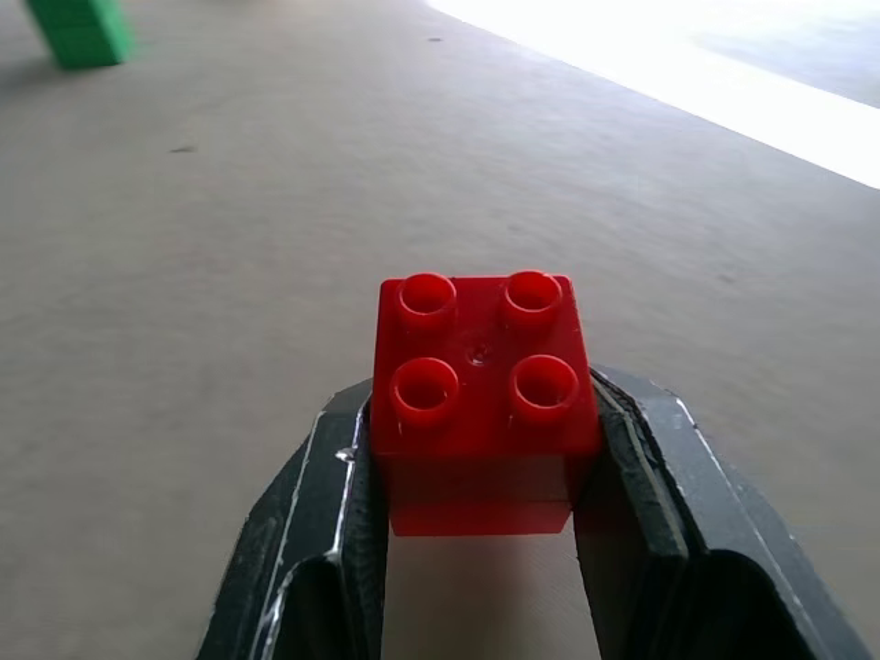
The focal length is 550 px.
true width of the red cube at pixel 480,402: 3.0 centimetres
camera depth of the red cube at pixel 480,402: 7.5 centimetres
